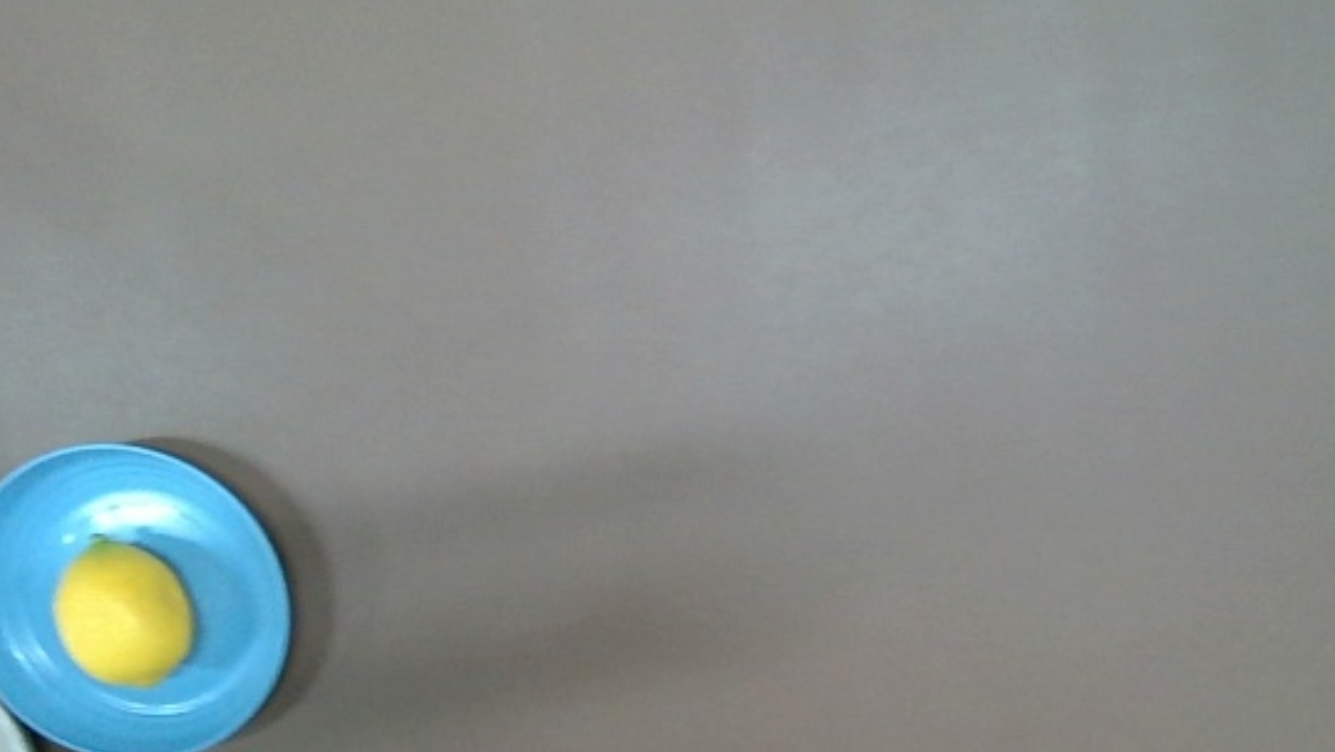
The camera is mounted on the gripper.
Operator: Give the depth of the lemon relative to the camera. Report lengths in centimeters. Tell me briefly.
Robot: I'd say 53.5 centimeters.
Operator: In this image, is the lemon narrower than 3 centimeters? Yes or no?
Robot: no
Operator: What distance separates the blue plate from the camera? Report lengths in centimeters. Tell me briefly.
Robot: The depth is 58.8 centimeters.
